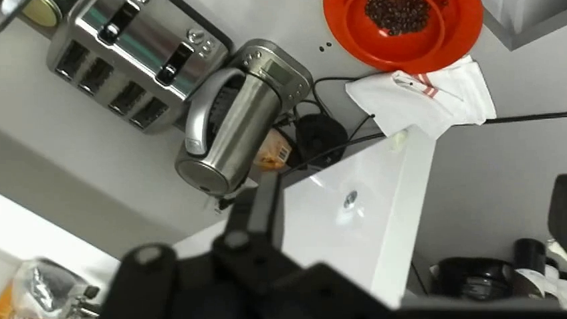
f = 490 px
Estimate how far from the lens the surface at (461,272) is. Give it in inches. 54.6
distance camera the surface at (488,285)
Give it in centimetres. 130.0
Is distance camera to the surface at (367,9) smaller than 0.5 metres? no
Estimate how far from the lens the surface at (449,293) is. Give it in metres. 1.389
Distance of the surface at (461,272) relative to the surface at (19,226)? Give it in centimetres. 113.6
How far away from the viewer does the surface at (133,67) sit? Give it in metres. 0.864
